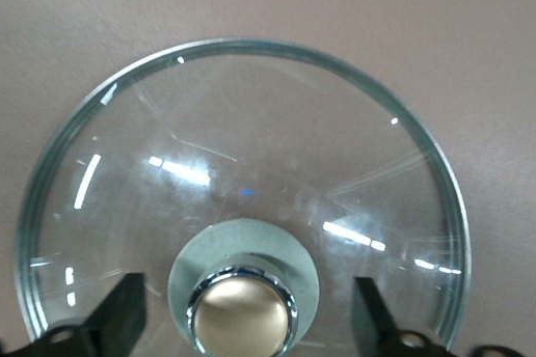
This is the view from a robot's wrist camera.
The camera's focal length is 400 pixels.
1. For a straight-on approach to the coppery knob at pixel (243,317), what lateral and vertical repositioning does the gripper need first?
Left by 0.2cm, then down by 0.4cm.
